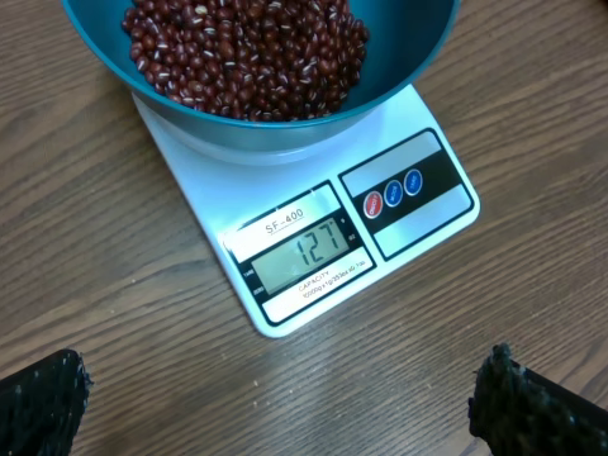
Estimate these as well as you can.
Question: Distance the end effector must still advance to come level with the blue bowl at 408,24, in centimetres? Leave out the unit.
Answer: 15.8

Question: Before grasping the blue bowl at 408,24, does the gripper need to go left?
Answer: no

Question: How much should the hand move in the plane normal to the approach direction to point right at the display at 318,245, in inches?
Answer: right: 0.7; down: 1.4

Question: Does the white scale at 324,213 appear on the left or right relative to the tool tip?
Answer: right

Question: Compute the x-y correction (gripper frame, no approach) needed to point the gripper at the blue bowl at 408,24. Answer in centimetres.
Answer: right: 6.0; up: 7.4

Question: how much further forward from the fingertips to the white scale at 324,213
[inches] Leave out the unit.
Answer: 5.4

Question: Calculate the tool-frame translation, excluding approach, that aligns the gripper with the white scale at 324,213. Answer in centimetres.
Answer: right: 2.1; down: 2.0

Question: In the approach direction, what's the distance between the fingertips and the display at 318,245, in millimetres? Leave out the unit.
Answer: 128

